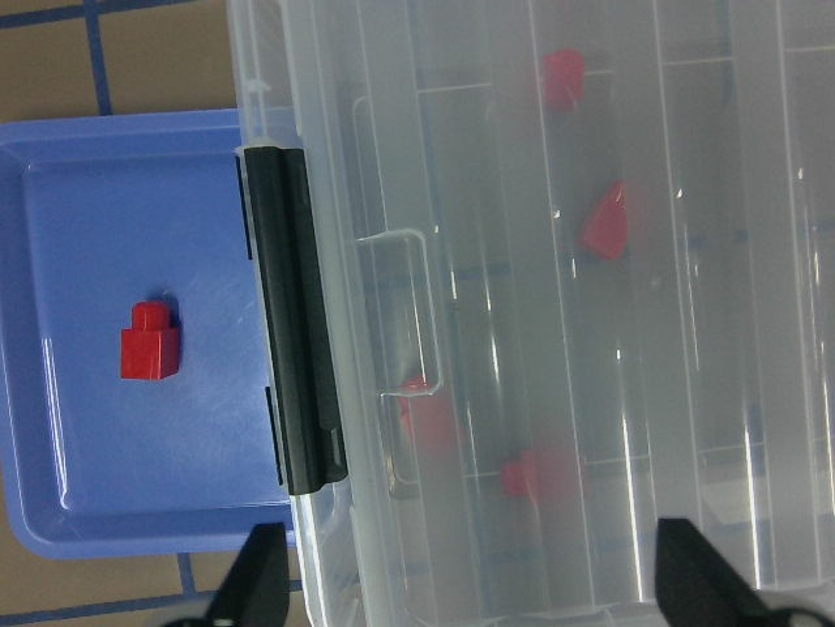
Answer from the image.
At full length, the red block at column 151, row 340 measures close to 0.058 metres.
